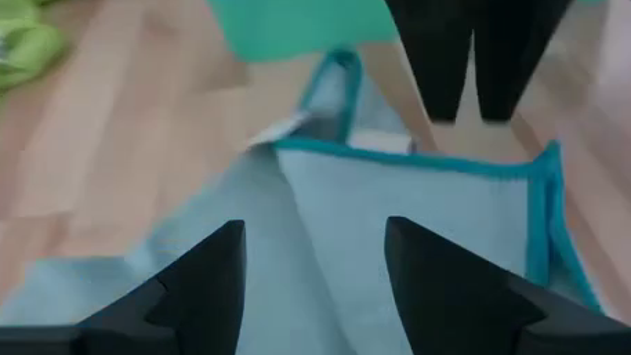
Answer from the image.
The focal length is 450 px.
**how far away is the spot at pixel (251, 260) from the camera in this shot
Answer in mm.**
181 millimeters.

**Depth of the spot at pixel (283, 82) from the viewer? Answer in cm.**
26.0 centimeters.

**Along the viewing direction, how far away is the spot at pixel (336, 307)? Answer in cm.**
16.5 centimeters.

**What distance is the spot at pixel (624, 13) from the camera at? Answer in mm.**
268 millimeters.

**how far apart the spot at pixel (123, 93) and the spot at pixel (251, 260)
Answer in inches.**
6.2 inches.

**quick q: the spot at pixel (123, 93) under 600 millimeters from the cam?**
Yes.

